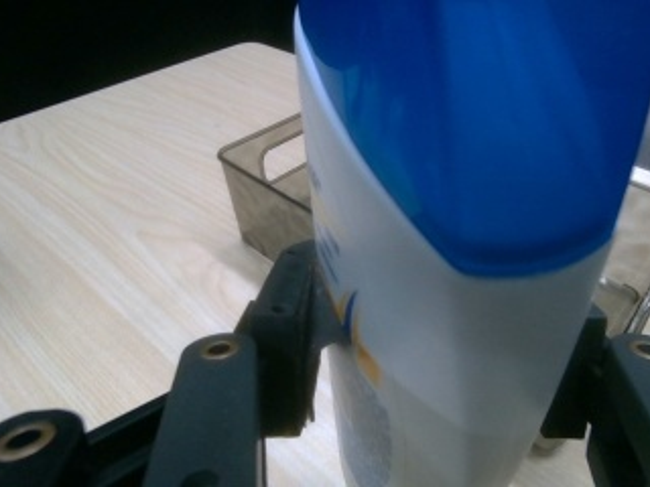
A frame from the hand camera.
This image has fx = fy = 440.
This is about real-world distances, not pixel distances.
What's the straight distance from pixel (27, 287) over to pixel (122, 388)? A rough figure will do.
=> 124mm
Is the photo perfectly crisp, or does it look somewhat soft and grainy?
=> It looks somewhat soft and grainy.
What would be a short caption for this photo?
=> Robot gripper holding a bottle
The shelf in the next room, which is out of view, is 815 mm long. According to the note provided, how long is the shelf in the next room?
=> The shelf in the next room is 815 mm long.
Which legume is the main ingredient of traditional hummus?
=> Chickpeas
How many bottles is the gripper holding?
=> The gripper is holding one bottle.
